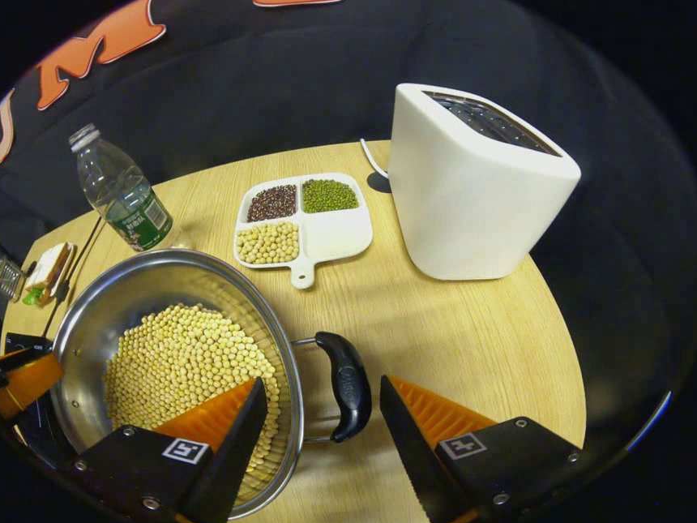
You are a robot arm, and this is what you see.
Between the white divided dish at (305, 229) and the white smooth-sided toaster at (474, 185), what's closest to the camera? the white smooth-sided toaster
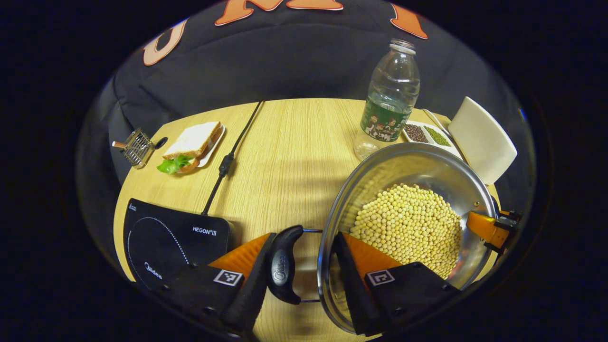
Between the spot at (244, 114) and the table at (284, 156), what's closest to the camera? the table at (284, 156)
